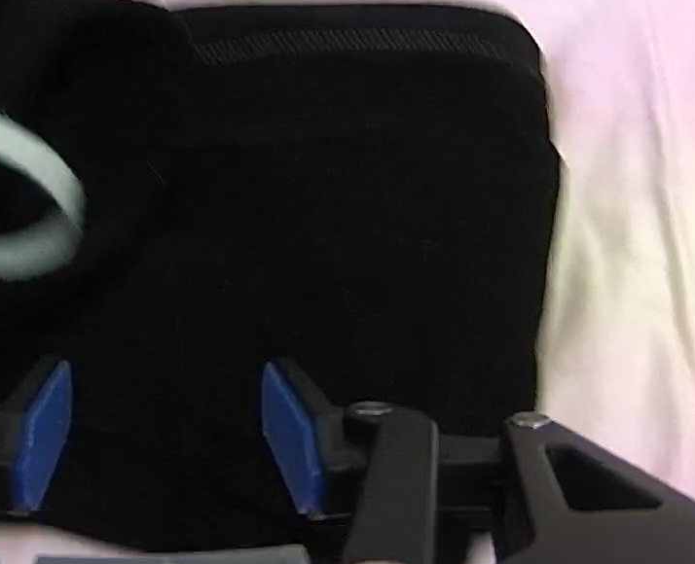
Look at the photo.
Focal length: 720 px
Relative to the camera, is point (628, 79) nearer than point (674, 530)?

no

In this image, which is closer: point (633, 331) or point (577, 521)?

point (577, 521)

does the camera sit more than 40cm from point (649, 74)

no

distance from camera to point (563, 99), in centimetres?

30.4cm

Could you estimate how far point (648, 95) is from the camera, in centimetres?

29.8cm

